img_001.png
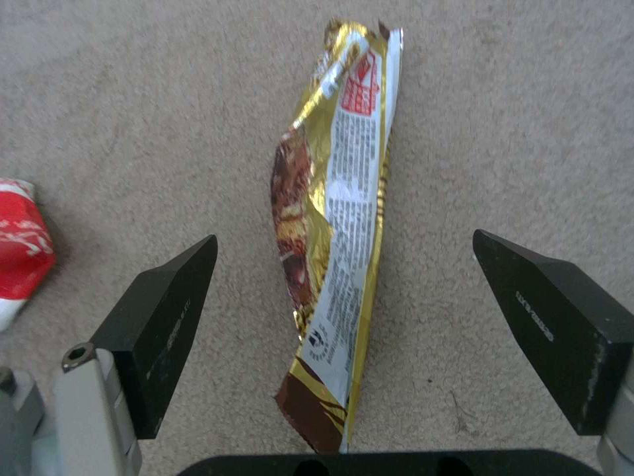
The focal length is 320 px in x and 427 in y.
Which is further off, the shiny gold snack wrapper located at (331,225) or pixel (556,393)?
the shiny gold snack wrapper located at (331,225)

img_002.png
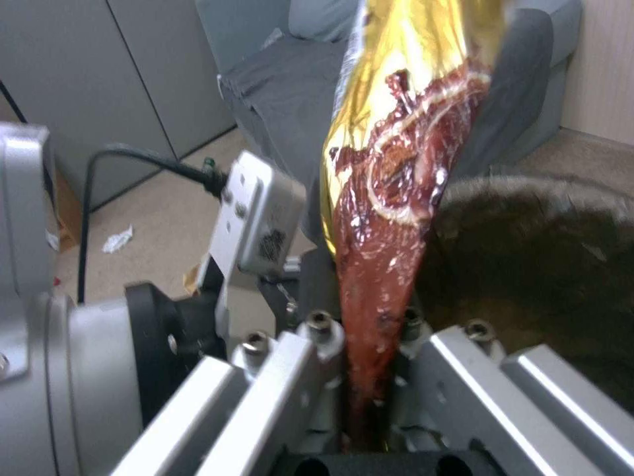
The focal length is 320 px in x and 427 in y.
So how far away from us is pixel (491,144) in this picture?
80.4 centimeters

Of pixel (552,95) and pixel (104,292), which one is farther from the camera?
pixel (104,292)

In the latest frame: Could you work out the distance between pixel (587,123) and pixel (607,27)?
19.8 centimeters

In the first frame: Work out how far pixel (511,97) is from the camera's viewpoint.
21.8 centimeters

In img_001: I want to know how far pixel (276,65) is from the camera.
25.1 centimeters

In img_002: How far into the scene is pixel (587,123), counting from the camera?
93.7 centimeters

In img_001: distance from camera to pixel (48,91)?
27.4 centimeters

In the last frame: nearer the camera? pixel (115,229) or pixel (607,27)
pixel (607,27)

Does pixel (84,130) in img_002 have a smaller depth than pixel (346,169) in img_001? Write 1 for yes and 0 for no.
0

